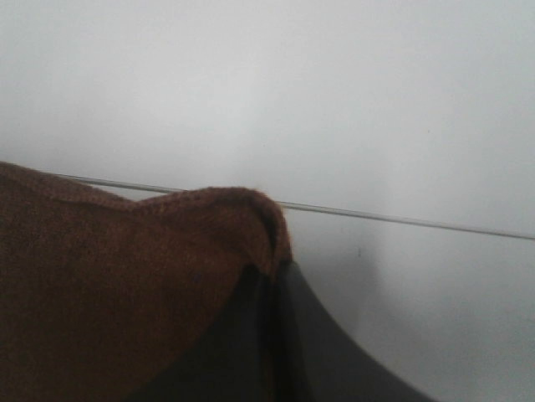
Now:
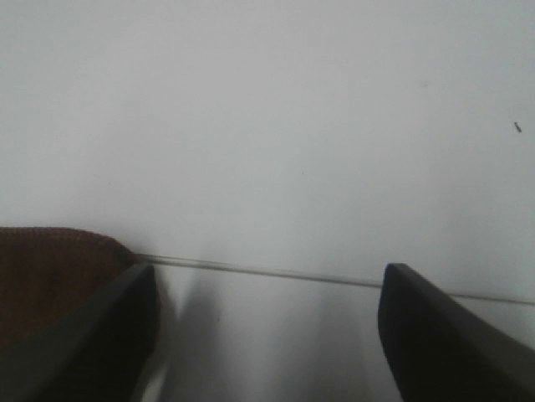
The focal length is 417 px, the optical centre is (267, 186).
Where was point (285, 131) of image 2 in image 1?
[407, 101]
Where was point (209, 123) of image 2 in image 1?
[337, 97]
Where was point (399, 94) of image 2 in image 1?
[527, 53]
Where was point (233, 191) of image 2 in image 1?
[361, 160]
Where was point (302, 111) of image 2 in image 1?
[423, 79]
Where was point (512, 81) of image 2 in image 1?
out of view
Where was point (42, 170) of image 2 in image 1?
[212, 145]
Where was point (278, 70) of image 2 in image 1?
[401, 36]
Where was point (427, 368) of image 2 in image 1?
on the gripper
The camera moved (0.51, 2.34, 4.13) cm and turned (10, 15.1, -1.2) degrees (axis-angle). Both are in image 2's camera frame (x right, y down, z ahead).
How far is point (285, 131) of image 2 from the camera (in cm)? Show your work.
Match in image 1: (407, 101)
Lens distortion: small
Without the rotation = (407, 101) rotated by (-10, -15.1, 1.2) degrees = (291, 179)
Disparity in y = 179 − 131 = 48 px
Pixels from centre = 179 − 186 = -7 px
Depth = (focal length × move down − pixels from centre × move ahead) ÷ disparity = (417 × 2.34 − (-7) × 4.13) ÷ 48 = (975.78 − (-28.91)) ÷ 48 = 1004.69 ÷ 48 = 20.9 cm
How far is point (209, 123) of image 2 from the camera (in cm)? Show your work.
Match in image 1: (337, 97)
Lens distortion: small
Without the rotation = (337, 97) rotated by (-10, -15.1, 1.2) degrees = (227, 172)
Disparity in y = 172 − 123 = 49 px
Pixels from centre = 172 − 186 = -14 px
Depth = (focal length × move down − pixels from centre × move ahead) ÷ disparity = (417 × 2.34 − (-14) × 4.13) ÷ 49 = (975.78 − (-57.82)) ÷ 49 = 1033.6 ÷ 49 = 21.1 cm
